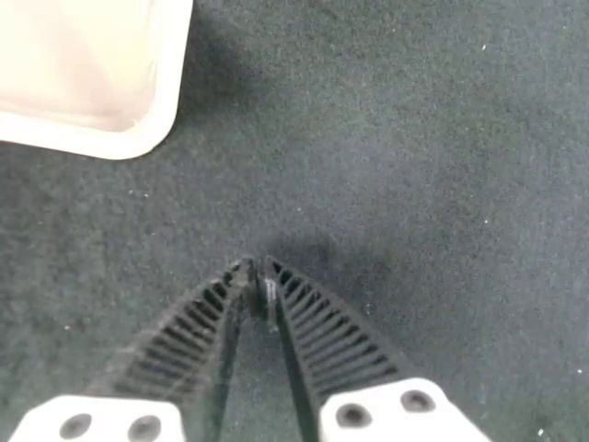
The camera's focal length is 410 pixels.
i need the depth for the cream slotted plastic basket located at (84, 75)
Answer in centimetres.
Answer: Around 13.1 centimetres.
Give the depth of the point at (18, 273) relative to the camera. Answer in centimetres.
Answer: 12.4 centimetres, roughly.
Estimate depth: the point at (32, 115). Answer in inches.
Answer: About 5.0 inches.
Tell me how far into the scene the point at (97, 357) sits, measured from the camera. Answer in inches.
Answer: Approximately 5.0 inches.
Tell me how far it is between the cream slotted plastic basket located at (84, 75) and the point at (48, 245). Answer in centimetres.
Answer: ~5.4 centimetres
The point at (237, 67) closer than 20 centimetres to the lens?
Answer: Yes
